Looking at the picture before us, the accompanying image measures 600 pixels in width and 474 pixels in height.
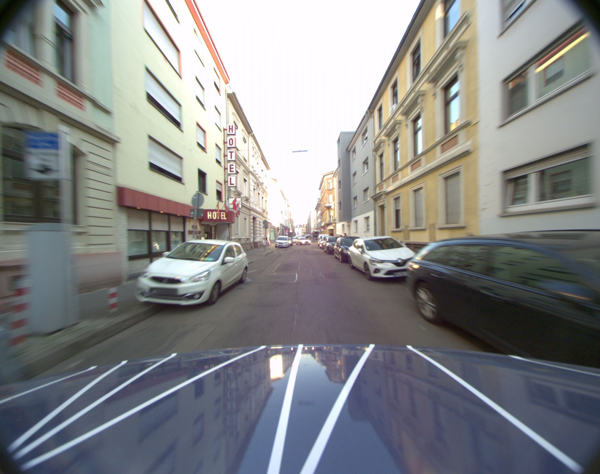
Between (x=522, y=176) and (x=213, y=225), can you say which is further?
(x=213, y=225)

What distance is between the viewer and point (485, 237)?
6929 millimetres

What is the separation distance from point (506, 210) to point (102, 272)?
12.0m

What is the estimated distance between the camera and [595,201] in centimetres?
429

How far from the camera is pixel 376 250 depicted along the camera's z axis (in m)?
9.65

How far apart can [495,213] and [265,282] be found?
7906 mm

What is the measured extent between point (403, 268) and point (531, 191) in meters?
3.79

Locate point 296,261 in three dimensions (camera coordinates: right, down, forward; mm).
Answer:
(-345, 1481, 14228)

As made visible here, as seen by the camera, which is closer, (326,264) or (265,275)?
(265,275)

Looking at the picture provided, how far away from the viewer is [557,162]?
5.01 m

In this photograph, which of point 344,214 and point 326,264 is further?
point 344,214

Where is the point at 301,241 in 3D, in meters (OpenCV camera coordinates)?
(0.01, 0.45, 36.79)

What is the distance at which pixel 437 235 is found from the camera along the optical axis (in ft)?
31.0

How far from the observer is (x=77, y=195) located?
224 inches

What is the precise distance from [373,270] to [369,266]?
23 centimetres

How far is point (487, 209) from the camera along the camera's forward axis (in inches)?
268

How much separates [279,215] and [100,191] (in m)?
47.0

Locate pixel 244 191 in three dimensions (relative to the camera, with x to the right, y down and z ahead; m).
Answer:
(-5.95, -5.03, 22.15)

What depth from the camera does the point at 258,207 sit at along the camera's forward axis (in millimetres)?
27458

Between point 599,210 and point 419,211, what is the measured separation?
7023mm

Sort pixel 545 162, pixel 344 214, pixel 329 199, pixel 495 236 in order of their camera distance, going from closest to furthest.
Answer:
pixel 545 162
pixel 495 236
pixel 344 214
pixel 329 199

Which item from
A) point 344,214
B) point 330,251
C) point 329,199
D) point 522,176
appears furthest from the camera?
point 329,199

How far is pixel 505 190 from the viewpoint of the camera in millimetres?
6271
